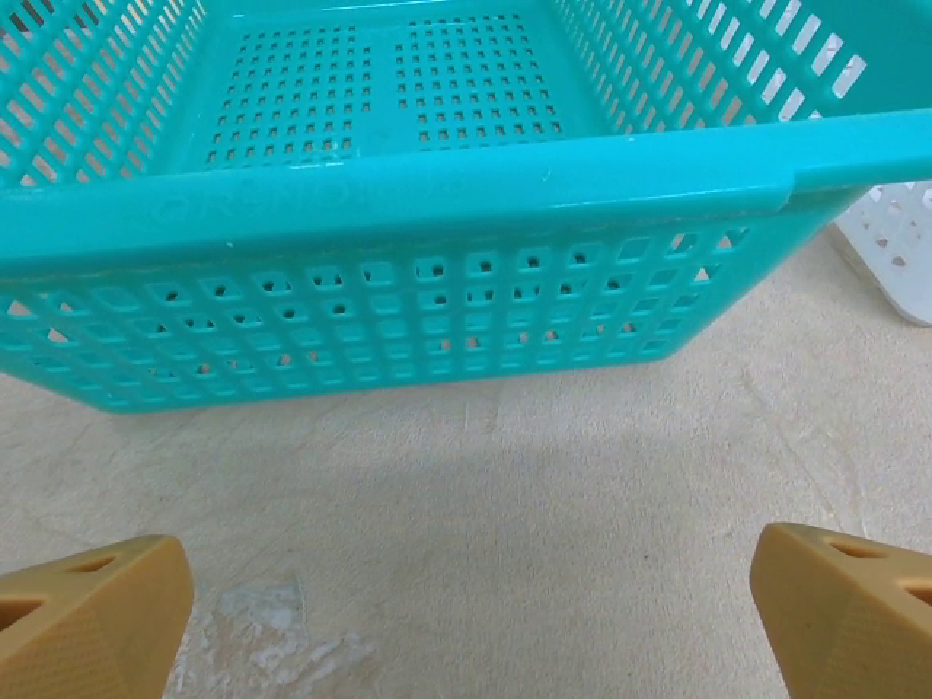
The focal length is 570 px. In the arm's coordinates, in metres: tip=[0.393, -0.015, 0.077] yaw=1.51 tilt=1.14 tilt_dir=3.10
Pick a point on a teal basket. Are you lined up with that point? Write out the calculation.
Teal basket: at (270, 197)
Where the gripper would land, going straight down: (470, 638)
Offset right in the image ≈ -0.027 m
Offset up in the image ≈ 0.035 m
Image right, in the arm's axes = (cos(yaw), sin(yaw)) = (cos(1.51), sin(1.51)) = (0.061, 0.998)
Image up, in the arm's axes = (-sin(yaw), cos(yaw)) = (-0.998, 0.061)
Move = offset right * image right + offset up * image up = -0.027 * (0.061, 0.998) + 0.035 * (-0.998, 0.061) = (-0.037, -0.025) m
Goal = tip + move = (0.393, -0.015) + (-0.037, -0.025) = (0.356, -0.040) m
Distance to move = sqrt((-0.037)^2 + (-0.025)^2) = 0.045 m
Lined up (within 0.02 m)? 0.045 >= 0.02, so no
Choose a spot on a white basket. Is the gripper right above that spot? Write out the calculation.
White basket: at (889, 226)
Where the gripper would land, going straight down: (470, 638)
Offset right in the image ≈ 0.160 m
Offset up in the image ≈ 0.138 m
Image right, in the arm's axes = (cos(yaw), sin(yaw)) = (cos(1.51), sin(1.51)) = (0.061, 0.998)
Image up, in the arm's axes = (-sin(yaw), cos(yaw)) = (-0.998, 0.061)
Move = offset right * image right + offset up * image up = 0.160 * (0.061, 0.998) + 0.138 * (-0.998, 0.061) = (-0.128, 0.168) m
Goal = tip + move = (0.393, -0.015) + (-0.128, 0.168) = (0.265, 0.153) m
Distance to move = sqrt((-0.128)^2 + 0.168^2) = 0.211 m
Lined up (within 0.02 m)? 0.211 >= 0.02, so no
